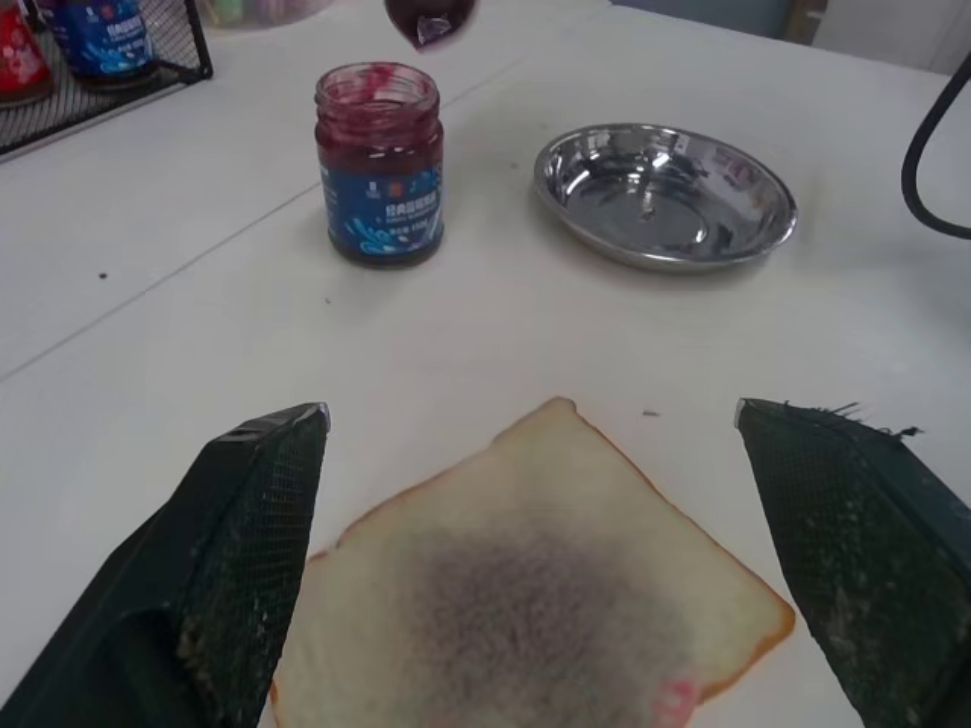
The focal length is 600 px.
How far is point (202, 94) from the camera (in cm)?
41.7
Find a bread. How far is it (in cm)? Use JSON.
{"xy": [531, 587], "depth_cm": 17.5}
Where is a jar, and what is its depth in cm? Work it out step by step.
Pixel: (380, 128)
Edge pixels: (379, 64), (379, 266)
Size in pixels = 266 - 64 = 202 px
Physical size ≈ 8.9 cm
Distance = focal length × physical size / size in pixels = 600 × 8.9 / 202 = 26.4 cm
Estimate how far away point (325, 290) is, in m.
0.278
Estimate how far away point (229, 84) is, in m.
0.431
